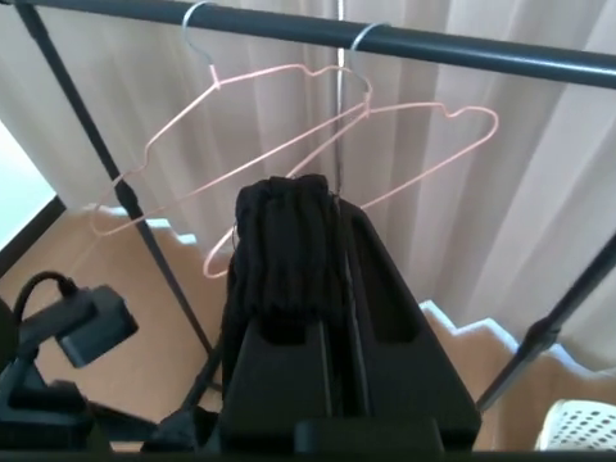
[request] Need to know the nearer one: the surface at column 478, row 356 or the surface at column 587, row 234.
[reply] The surface at column 587, row 234
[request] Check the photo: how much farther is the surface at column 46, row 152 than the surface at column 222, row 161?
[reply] 0.38 metres
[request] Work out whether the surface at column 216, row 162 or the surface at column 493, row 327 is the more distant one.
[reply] The surface at column 493, row 327
